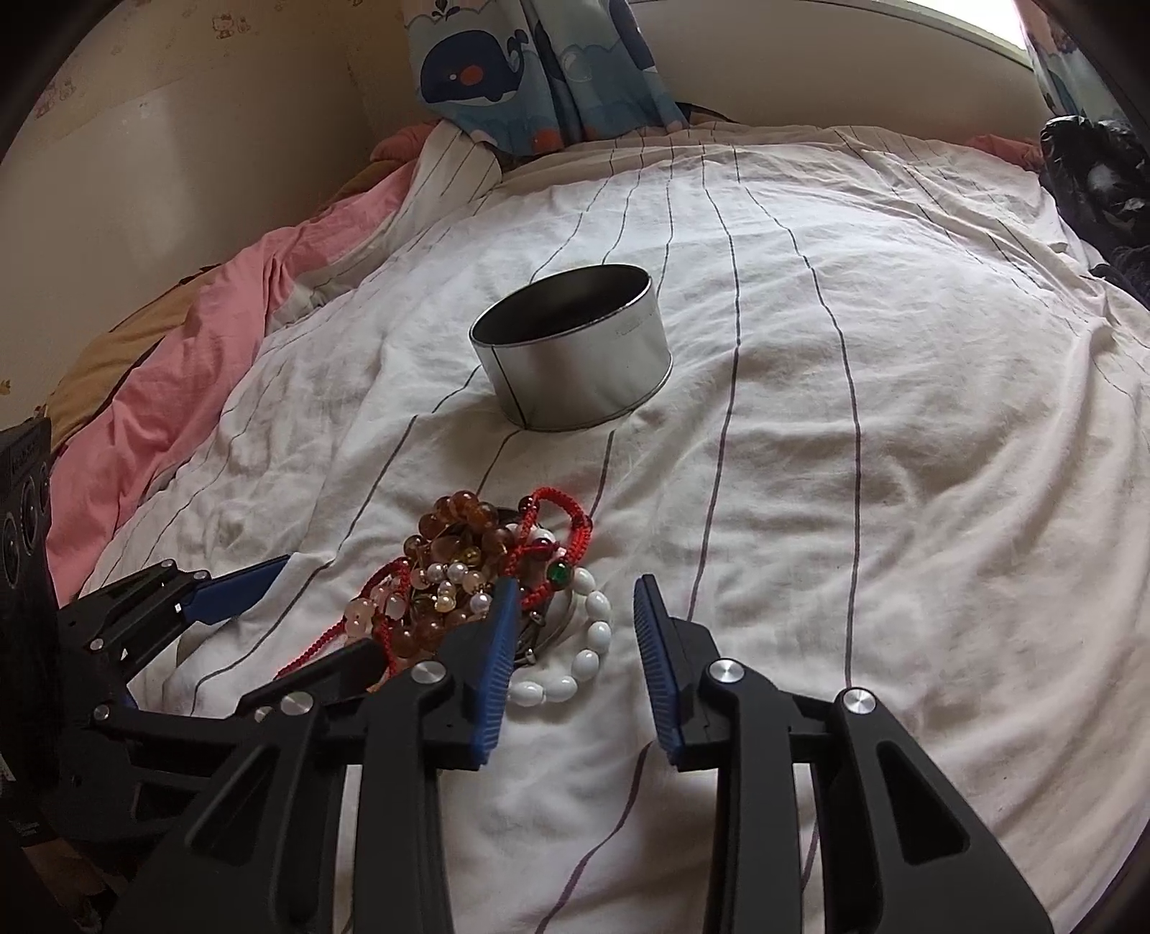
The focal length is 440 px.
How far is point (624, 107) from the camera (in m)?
0.674
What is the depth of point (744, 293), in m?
0.244
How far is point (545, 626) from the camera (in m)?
0.139
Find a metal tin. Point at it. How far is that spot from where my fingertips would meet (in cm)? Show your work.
Where the fingertips would meet: at (580, 604), depth ≈ 12.9 cm
Metal tin: at (573, 351), depth ≈ 18.5 cm
Ahead = object depth − fingertip depth = 18.5 − 12.9 = 5.6 cm
Right of the fingertips ≈ -0.3 cm
Down from the fingertips ≈ -9.3 cm
Total distance = √(ahead² + right² + down²) = √(5.6² + (-0.3)² + (-9.3)²) = 10.9 cm
